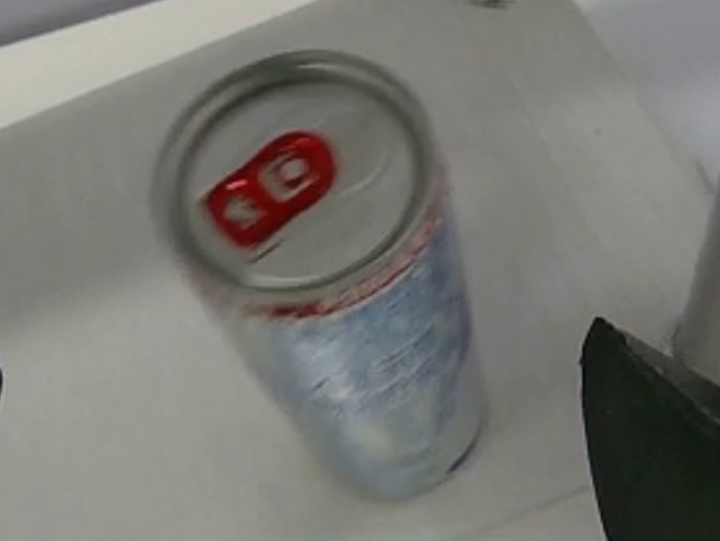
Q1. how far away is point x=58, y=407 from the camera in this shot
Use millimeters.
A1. Approximately 308 mm.

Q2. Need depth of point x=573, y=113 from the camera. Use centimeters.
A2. Approximately 32.6 cm.

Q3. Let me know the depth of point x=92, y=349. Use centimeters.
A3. Approximately 31.5 cm.

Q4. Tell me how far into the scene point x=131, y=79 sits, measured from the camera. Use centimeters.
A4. Approximately 36.1 cm.

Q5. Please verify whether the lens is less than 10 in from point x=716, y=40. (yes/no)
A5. No.

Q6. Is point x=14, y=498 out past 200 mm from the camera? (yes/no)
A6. Yes.

